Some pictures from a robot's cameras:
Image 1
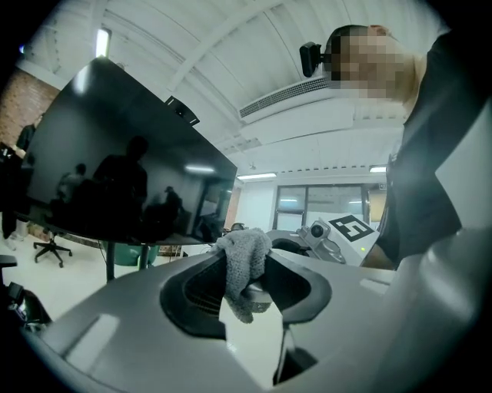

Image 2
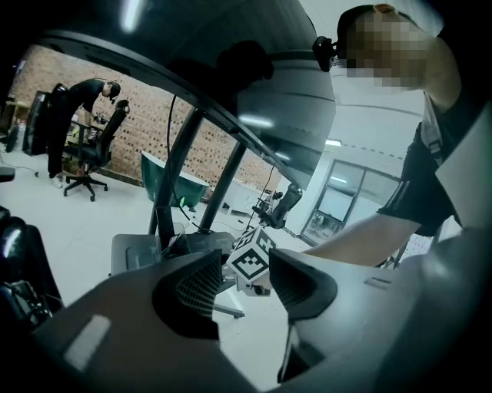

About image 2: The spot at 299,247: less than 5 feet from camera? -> Nope
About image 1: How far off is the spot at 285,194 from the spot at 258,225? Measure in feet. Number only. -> 4.6
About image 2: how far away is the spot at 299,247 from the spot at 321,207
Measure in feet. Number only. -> 4.7
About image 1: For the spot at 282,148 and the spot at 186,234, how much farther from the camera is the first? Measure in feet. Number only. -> 6.2
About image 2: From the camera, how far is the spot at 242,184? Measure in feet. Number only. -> 8.4
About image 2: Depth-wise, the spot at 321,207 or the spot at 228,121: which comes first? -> spot at 228,121
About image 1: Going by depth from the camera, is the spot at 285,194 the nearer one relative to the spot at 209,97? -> Nope
